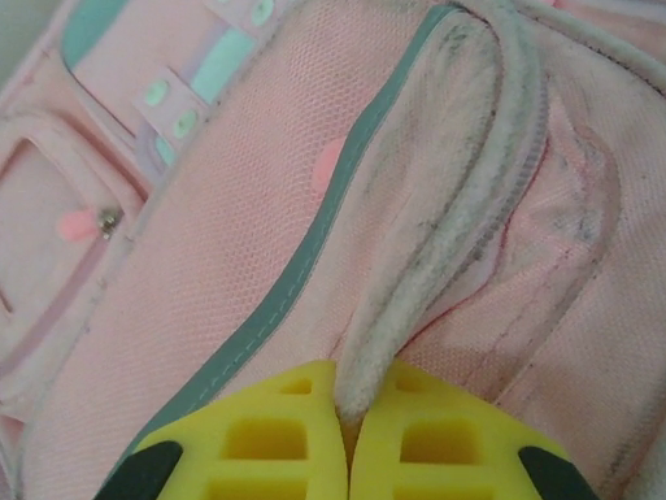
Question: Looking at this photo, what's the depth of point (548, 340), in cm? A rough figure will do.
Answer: 9cm

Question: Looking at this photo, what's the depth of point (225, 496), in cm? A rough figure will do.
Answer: 6cm

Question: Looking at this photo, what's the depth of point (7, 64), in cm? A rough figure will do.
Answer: 34cm

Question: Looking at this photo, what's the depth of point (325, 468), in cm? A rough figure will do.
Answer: 6cm

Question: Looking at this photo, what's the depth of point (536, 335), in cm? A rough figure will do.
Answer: 10cm

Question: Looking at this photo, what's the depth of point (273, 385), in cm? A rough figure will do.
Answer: 8cm

